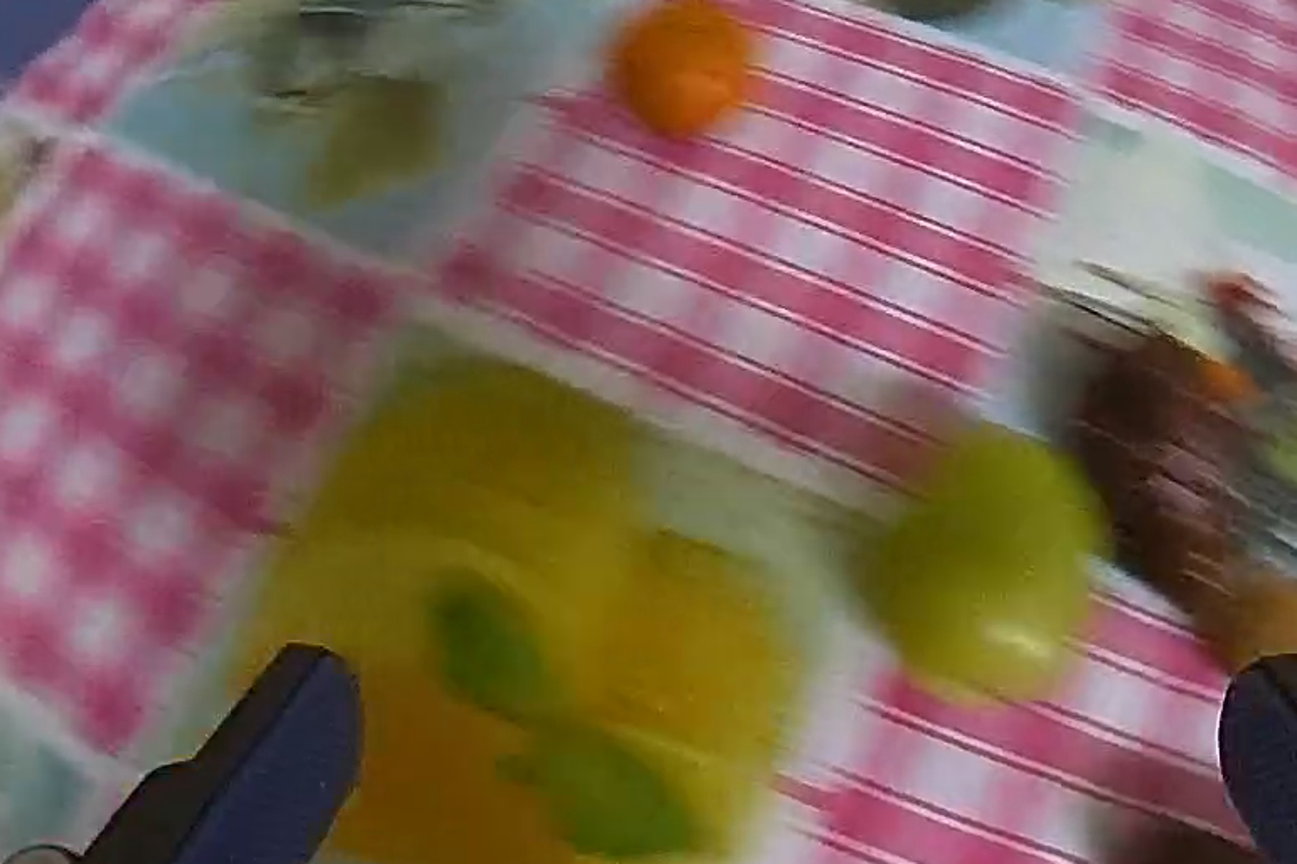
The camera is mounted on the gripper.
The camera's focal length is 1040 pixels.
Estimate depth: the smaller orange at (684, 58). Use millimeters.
226 millimeters
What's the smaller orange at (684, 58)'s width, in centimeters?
3 centimeters
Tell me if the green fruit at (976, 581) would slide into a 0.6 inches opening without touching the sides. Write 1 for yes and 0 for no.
0
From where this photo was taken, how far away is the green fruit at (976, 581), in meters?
0.16 meters
